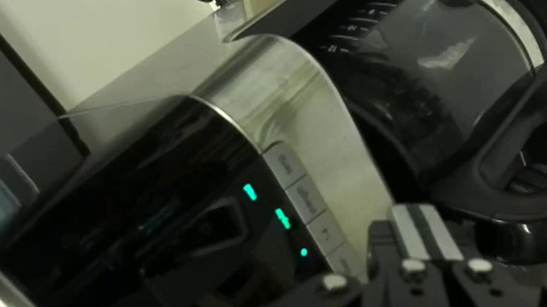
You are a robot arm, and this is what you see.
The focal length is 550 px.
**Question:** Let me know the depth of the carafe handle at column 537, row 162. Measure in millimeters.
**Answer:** Approximately 286 mm

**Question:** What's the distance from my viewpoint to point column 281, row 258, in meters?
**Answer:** Approximately 0.192 m

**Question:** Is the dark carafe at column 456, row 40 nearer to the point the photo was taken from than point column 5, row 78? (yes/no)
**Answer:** Yes

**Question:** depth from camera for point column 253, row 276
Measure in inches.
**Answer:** Approximately 7.3 in

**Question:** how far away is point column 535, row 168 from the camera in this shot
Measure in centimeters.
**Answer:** Approximately 28.3 cm

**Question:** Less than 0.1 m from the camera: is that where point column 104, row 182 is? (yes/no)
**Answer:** No

